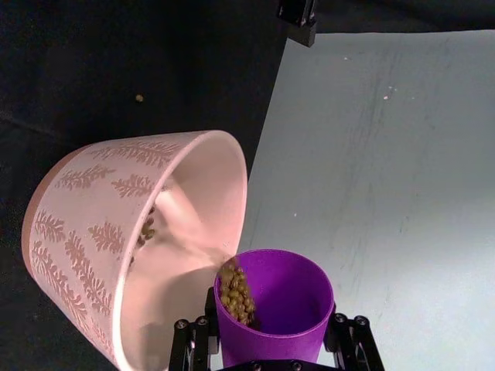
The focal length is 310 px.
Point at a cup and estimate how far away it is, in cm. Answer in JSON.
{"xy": [122, 287], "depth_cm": 11.2}
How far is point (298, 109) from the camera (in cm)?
77.4
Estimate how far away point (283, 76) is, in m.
0.798
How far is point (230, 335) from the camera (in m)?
0.130
